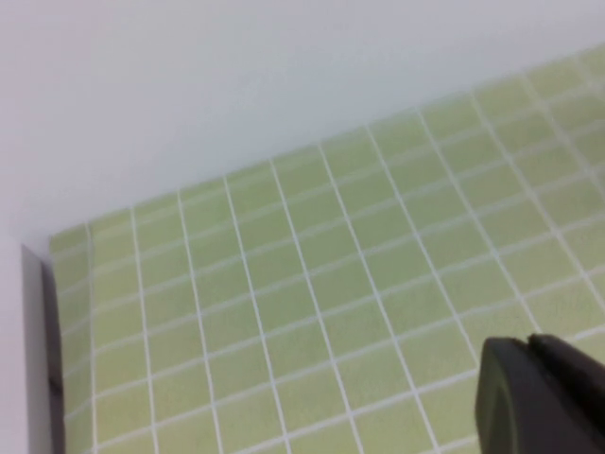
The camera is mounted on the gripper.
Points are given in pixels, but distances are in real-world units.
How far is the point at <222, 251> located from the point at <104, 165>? 140 mm
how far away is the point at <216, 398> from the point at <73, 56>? 296 mm
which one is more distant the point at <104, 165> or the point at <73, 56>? The point at <104, 165>
